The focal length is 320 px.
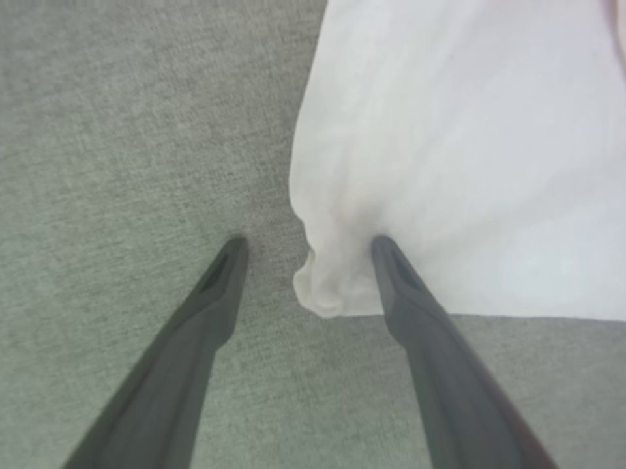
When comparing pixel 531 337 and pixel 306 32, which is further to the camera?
pixel 531 337

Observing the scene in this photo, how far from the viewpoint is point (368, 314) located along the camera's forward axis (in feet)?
0.34

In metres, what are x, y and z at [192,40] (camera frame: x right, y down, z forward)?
(-0.033, -0.053, 0.085)

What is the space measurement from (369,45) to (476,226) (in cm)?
6.2

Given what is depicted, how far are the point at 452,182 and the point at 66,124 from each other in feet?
0.37

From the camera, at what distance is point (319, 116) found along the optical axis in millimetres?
89

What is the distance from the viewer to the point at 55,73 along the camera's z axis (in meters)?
0.09

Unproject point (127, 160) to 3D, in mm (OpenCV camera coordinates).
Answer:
(-54, -21, 92)

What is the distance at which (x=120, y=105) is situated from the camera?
0.09 meters

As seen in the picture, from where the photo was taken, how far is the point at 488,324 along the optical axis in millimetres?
106

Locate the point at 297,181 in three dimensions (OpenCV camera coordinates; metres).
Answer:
(-0.005, -0.016, 0.093)

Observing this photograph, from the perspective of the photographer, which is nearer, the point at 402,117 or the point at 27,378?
the point at 402,117

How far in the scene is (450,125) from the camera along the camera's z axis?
89mm

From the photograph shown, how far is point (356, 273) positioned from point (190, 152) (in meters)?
0.06

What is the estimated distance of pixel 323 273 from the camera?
0.10 m

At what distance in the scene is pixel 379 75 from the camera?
87mm

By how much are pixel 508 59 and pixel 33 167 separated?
141 mm

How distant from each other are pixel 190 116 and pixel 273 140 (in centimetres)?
2.4

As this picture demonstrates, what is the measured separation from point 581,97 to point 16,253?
179mm

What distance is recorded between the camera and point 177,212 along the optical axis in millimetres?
95
